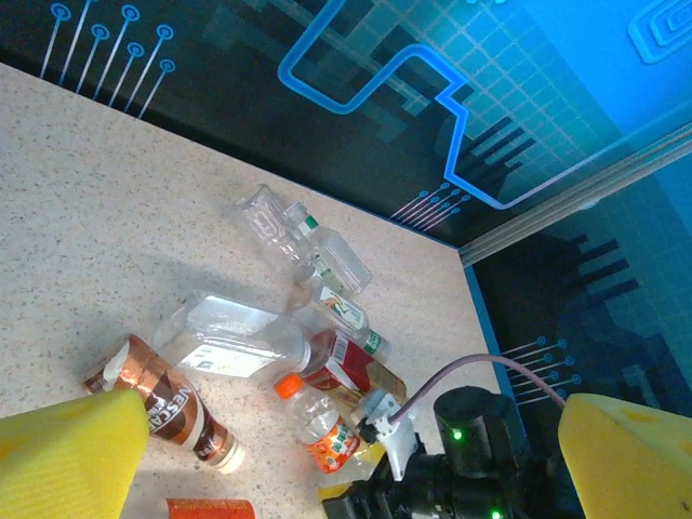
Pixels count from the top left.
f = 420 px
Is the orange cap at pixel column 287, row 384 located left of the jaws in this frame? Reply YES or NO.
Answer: YES
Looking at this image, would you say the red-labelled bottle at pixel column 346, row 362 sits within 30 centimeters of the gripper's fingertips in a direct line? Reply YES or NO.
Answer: NO
